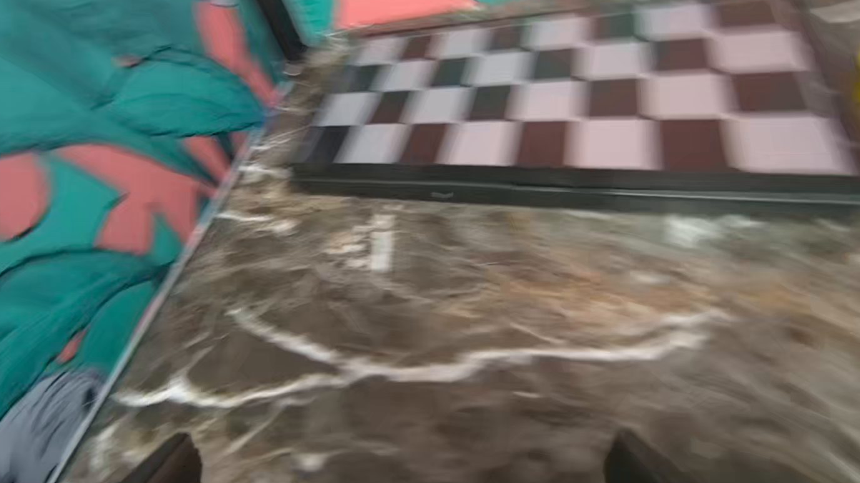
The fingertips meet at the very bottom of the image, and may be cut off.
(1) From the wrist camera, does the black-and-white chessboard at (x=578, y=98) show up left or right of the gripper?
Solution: Right, judging by the image.
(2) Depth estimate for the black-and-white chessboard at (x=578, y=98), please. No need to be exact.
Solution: 23 centimetres, roughly.
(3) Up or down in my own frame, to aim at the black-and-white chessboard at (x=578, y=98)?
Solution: Looks like up.
